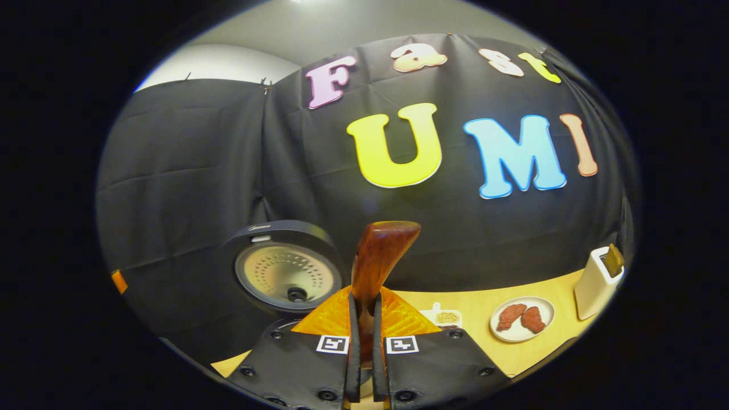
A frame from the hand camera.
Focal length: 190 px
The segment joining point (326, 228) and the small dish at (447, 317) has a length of twenty-four inches.
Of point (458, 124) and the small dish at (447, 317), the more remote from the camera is point (458, 124).
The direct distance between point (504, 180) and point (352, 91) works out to twenty-eight inches.
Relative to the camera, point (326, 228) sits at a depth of thirty inches.
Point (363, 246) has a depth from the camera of four inches.
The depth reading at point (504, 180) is eighteen inches.
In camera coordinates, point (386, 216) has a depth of twenty-six inches.
